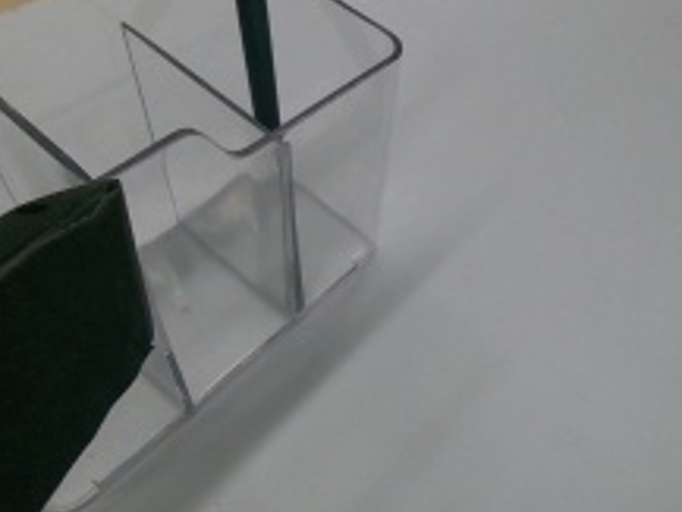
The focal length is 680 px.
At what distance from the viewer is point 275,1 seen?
19.5cm

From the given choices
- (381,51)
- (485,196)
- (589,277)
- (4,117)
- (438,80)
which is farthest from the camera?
(438,80)

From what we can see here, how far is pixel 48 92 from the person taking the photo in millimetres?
181

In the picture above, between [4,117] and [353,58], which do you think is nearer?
[4,117]

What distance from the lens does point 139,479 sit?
0.195m

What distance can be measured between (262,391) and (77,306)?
0.139m

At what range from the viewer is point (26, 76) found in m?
0.175

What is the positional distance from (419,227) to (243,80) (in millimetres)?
79

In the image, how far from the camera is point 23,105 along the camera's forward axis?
7.03 inches

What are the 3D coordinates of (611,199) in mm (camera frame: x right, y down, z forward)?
(107, -23, 259)

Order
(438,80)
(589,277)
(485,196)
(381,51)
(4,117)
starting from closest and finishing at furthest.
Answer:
(4,117), (381,51), (589,277), (485,196), (438,80)

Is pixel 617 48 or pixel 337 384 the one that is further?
pixel 617 48

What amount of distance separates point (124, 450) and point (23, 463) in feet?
0.447

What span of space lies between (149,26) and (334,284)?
94 mm

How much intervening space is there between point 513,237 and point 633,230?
0.158 ft

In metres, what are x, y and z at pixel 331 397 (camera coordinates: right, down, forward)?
(-0.002, 0.043, 0.209)

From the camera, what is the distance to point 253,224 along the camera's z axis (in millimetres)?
168

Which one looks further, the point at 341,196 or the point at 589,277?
the point at 589,277

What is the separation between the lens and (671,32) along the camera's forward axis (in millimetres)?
326

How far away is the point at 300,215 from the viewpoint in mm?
182

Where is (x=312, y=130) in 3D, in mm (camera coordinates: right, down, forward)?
(-6, -29, 161)

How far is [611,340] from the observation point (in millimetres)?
221
